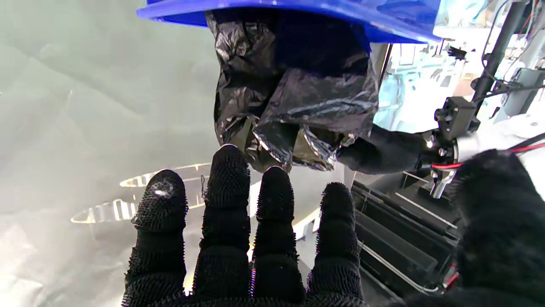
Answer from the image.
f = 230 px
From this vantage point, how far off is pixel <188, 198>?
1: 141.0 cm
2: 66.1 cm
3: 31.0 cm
2
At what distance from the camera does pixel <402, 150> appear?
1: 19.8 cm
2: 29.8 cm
2
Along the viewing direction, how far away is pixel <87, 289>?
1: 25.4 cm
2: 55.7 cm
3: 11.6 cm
2
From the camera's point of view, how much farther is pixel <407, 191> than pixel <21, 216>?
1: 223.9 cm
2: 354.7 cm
2
